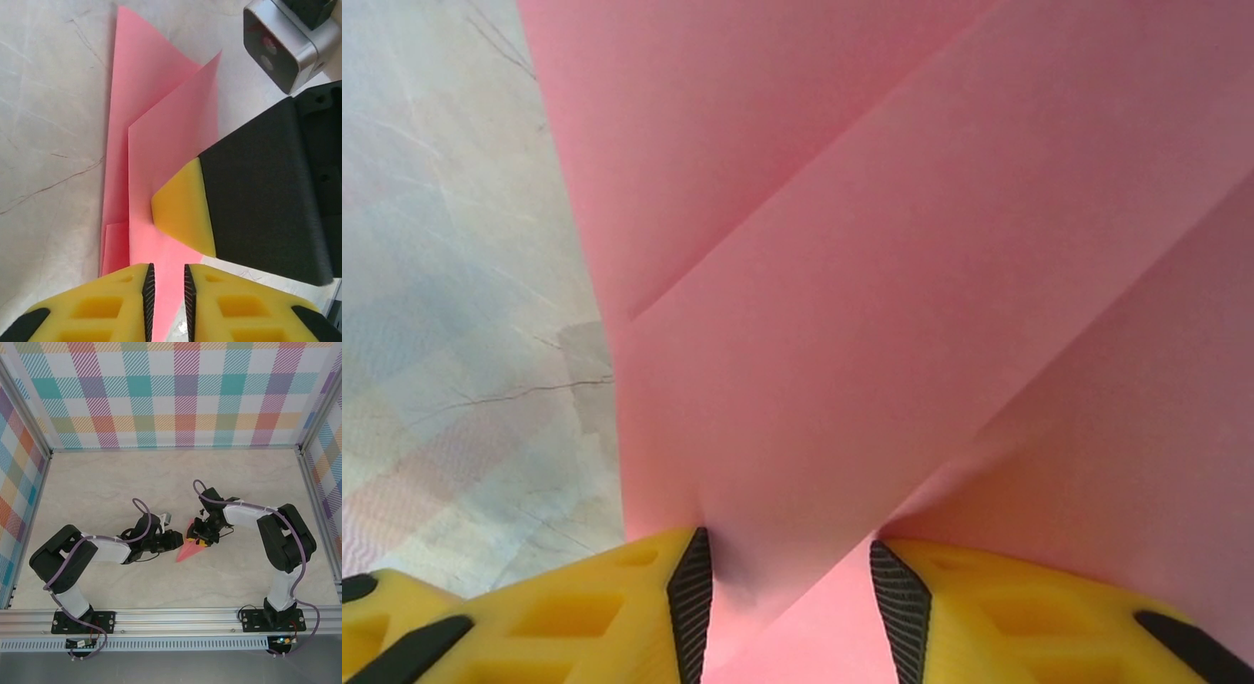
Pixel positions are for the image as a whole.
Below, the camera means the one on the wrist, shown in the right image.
the paper at pixel (913, 285) left or right of hand: right
